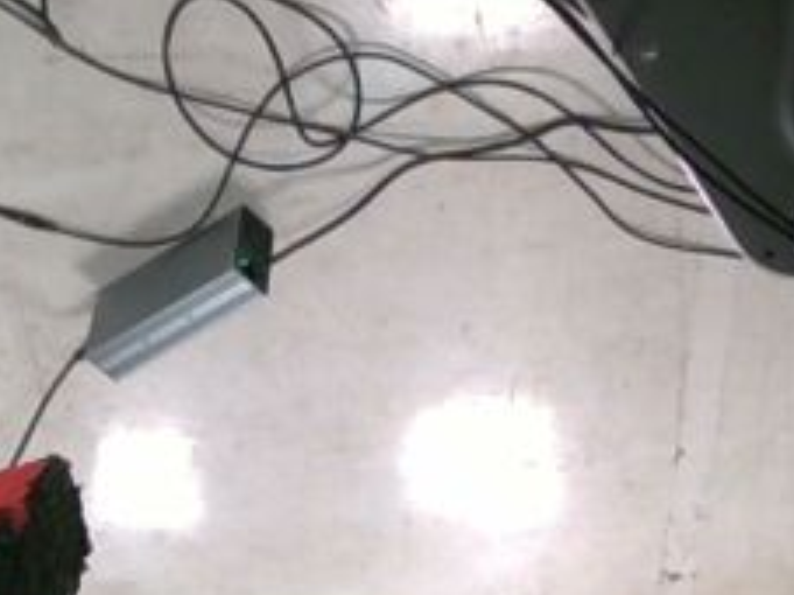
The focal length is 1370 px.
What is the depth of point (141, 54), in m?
1.306
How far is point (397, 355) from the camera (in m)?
1.602
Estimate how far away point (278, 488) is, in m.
1.751
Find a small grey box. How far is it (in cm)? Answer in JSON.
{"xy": [176, 302], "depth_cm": 137.5}
